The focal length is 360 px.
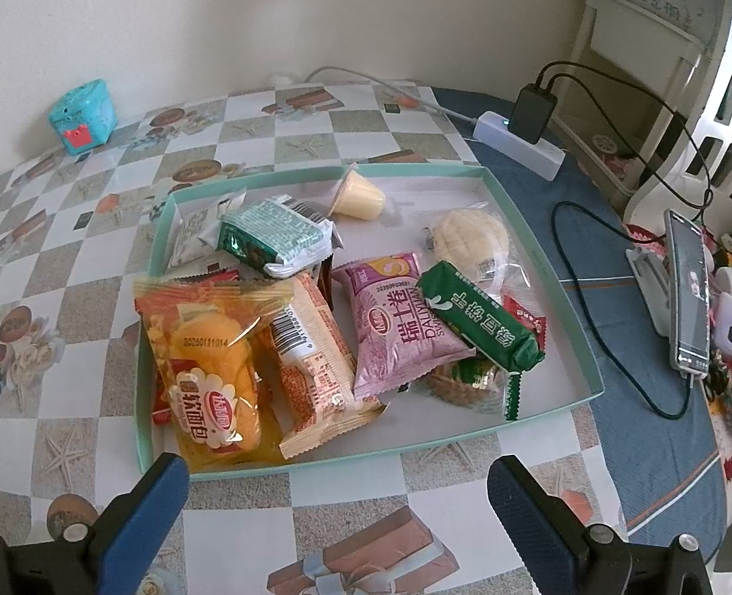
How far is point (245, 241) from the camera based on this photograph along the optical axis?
199 millimetres

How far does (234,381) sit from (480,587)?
0.175m

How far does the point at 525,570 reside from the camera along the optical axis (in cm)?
15.2

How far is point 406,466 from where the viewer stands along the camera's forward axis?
192 mm

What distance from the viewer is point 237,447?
0.493 ft

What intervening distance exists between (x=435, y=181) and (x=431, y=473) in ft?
0.832

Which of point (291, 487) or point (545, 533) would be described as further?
point (291, 487)

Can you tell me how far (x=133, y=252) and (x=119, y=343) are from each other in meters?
0.092

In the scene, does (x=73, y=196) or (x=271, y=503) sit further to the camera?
(x=73, y=196)

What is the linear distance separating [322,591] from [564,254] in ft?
1.092

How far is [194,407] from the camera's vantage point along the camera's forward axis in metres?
0.138

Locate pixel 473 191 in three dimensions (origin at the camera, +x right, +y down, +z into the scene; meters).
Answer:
(0.106, -0.106, 0.335)

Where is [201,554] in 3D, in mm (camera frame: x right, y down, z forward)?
(-90, 140, 146)

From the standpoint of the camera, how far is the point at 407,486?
0.185 m

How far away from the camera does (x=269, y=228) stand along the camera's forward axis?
205mm

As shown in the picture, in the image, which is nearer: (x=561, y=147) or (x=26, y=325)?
(x=26, y=325)

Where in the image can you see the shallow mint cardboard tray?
(358, 449)

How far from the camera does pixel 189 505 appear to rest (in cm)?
16.3
